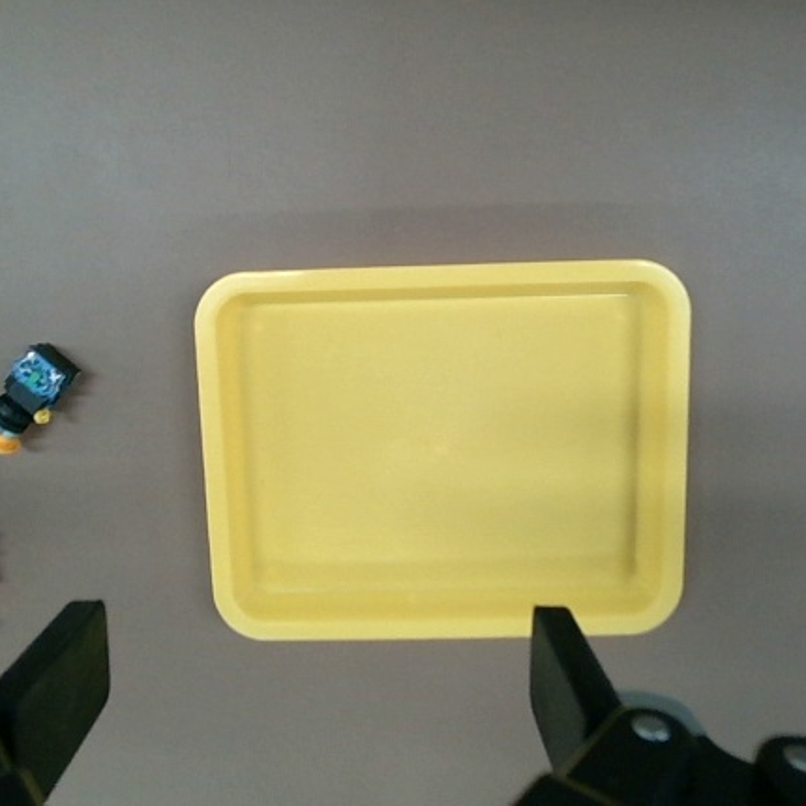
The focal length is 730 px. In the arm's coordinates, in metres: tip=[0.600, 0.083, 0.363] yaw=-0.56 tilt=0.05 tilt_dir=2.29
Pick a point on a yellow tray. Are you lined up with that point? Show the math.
Yellow tray: pixel (448, 445)
Spot straight below the gripper: (380, 390)
Offset right in the picture: about 0.050 m
Offset up in the picture: about -0.041 m
Picture right, in the arm's axes = (cos(yaw), sin(yaw)) = (cos(-0.56), sin(-0.56)) = (0.847, -0.531)
Picture up, in the arm's axes = (-sin(yaw), cos(yaw)) = (0.531, 0.847)
Move = offset right * picture right + offset up * picture up = 0.050 * (0.847, -0.531) + (-0.041) * (0.531, 0.847) = (0.021, -0.061) m
Target = tip + move = (0.600, 0.083) + (0.021, -0.061) = (0.621, 0.022) m
Distance to move = sqrt(0.021^2 + (-0.061)^2) = 0.065 m
Lined up (within 0.02 m)? 0.065 >= 0.02, so no
